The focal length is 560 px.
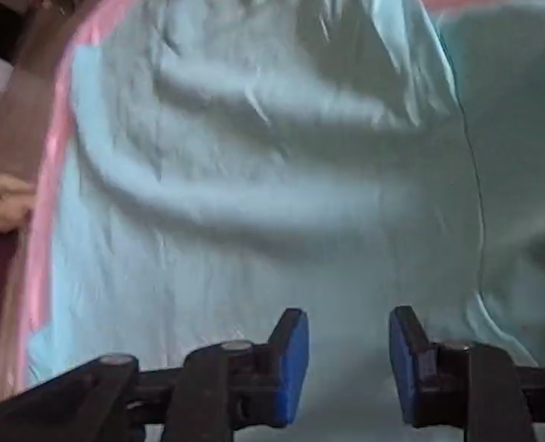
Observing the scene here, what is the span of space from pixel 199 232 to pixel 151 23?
251 millimetres

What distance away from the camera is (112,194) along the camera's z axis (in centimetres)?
40.3

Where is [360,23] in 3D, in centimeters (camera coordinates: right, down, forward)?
(3.8, -8.8, 23.6)

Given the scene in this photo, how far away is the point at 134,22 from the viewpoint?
0.51 metres

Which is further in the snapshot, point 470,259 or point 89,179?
point 89,179

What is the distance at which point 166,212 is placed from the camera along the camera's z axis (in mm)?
333

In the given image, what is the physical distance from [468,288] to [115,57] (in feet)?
1.46

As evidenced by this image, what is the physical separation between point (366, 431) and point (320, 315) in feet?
0.17

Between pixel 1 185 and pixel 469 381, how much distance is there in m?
0.61

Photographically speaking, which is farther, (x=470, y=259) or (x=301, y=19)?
(x=301, y=19)

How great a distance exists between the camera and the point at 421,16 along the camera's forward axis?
19.7cm

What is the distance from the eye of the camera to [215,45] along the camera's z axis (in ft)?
1.16

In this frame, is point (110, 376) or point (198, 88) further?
point (198, 88)

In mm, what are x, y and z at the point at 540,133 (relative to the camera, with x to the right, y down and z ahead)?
(76, -25, 144)

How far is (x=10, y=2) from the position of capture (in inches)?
148.64

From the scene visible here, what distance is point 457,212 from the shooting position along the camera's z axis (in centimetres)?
17.2

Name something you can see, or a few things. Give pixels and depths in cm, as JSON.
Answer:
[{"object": "shirt", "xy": [266, 137], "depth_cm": 27.8}]

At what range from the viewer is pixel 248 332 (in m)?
0.25
